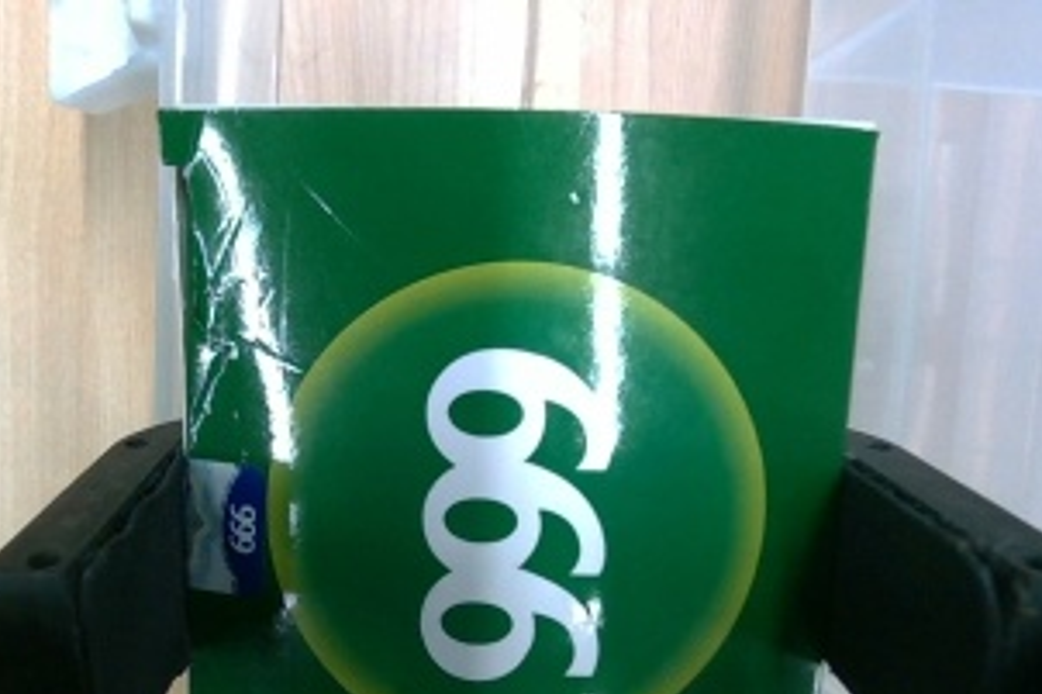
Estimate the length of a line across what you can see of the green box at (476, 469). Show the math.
Physical size ~ 7.1 cm
Opposite edges: (194, 469), (836, 469)
Apparent size = 836 - 194 = 642 px
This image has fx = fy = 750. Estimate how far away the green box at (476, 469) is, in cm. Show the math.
Distance from the camera = focal length * physical size / apparent size = 750 * 7.1 / 642 = 8.3 cm
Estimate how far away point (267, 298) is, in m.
0.078
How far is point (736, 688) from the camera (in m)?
0.085
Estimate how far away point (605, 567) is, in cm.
8.1
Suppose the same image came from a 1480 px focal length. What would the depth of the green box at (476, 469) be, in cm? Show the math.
Distance from the camera = focal length * physical size / apparent size = 1480 * 7.1 / 642 = 16.4 cm
